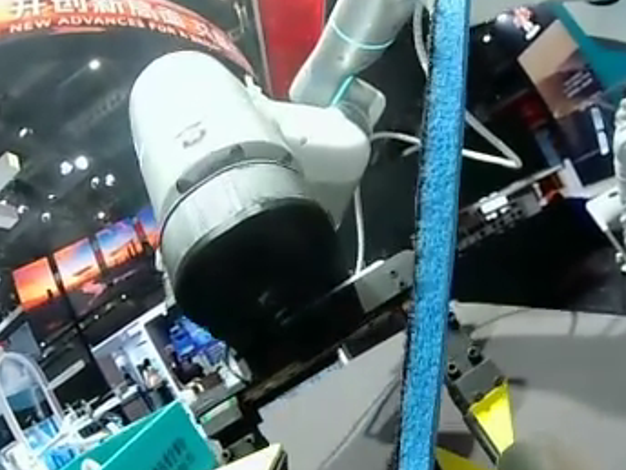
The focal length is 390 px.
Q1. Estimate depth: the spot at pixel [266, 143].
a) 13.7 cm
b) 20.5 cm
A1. b)

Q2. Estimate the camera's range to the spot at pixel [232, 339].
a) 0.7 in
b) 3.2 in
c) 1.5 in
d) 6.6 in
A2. d)

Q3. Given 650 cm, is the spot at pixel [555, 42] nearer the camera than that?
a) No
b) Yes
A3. b)

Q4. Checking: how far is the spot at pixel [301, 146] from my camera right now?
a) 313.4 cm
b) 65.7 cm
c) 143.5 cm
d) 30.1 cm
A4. d)

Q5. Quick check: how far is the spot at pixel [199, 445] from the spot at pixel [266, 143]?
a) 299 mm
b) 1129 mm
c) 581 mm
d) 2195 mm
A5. c)

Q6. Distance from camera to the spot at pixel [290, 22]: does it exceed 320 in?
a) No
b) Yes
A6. a)

